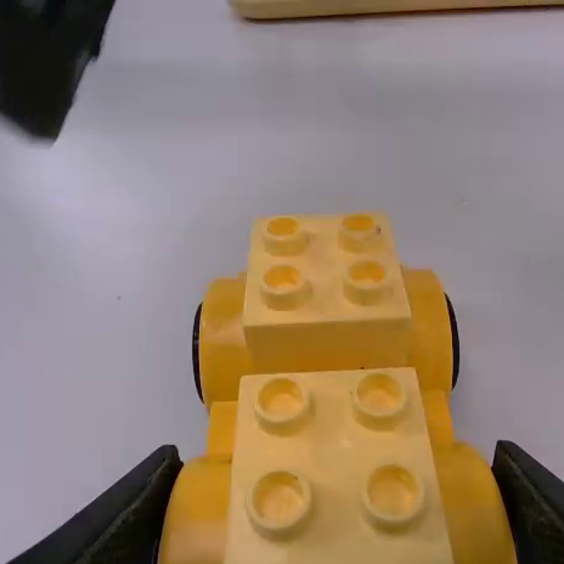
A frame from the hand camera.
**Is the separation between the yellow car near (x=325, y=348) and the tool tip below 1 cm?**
no

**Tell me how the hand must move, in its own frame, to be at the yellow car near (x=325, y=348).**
0.3 cm left, 2.1 cm up and 1.2 cm forward

